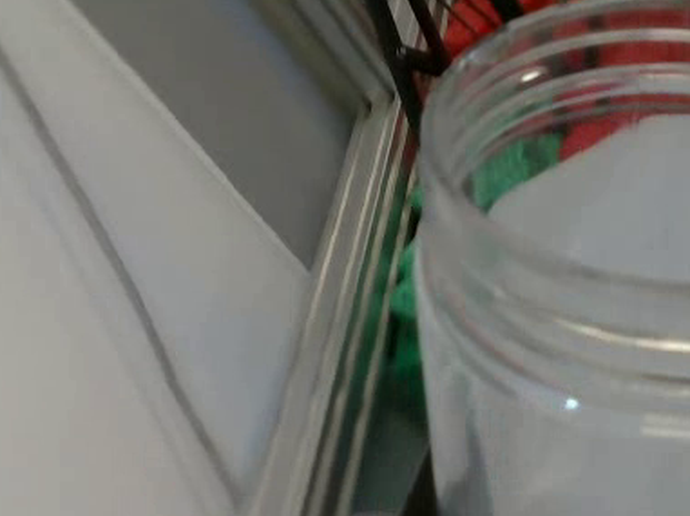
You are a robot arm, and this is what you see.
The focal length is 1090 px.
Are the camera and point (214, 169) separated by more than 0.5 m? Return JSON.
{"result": true}
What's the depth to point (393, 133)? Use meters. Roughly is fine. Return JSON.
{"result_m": 1.13}
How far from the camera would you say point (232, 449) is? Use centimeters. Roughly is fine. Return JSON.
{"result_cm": 83}
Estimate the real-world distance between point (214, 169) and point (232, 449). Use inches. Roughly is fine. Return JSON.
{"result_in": 10}
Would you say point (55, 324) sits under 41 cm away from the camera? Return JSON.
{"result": false}
